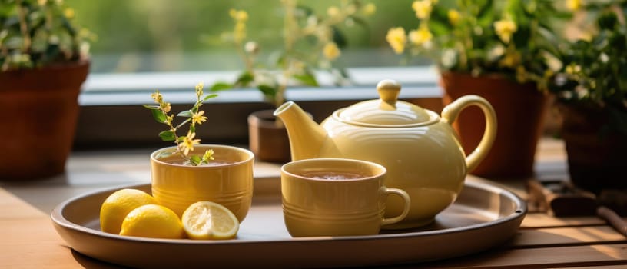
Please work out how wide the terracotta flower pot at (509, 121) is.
0.15 meters

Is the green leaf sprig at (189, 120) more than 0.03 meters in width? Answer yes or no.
Yes

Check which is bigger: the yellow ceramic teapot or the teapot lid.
The yellow ceramic teapot

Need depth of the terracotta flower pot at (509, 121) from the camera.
1.55 meters

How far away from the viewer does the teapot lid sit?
1.26 meters

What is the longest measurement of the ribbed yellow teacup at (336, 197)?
0.12 meters

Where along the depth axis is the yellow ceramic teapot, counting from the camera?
1.22 meters

